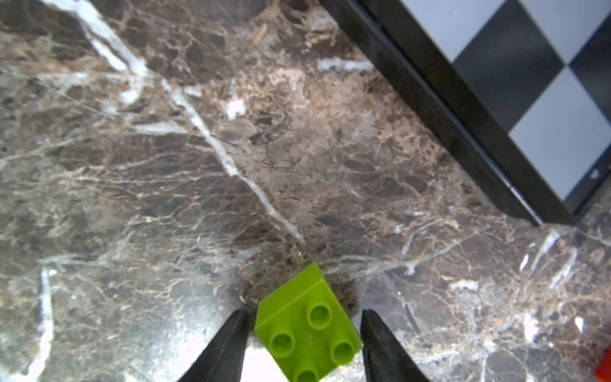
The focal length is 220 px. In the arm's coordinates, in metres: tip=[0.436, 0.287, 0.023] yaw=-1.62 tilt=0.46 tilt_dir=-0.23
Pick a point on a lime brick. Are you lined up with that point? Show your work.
Lime brick: at (307, 328)
Going straight down, the gripper lands at: (303, 318)
Error right in the picture ≈ 0.001 m
Error up in the picture ≈ 0.003 m
Picture right, in the arm's axes = (cos(yaw), sin(yaw)) = (cos(-1.62), sin(-1.62)) = (-0.049, -0.999)
Picture up, in the arm's axes = (-sin(yaw), cos(yaw)) = (0.999, -0.049)
Move = error right · picture right + error up · picture up = 0.001 · (-0.049, -0.999) + 0.003 · (0.999, -0.049) = (0.003, -0.001) m
New position = tip + move = (0.436, 0.287) + (0.003, -0.001) = (0.439, 0.286) m
Distance to move = √(0.003² + (-0.001)²) = 0.003 m
Lined up (within 0.02 m)? 0.003 < 0.02, so yes
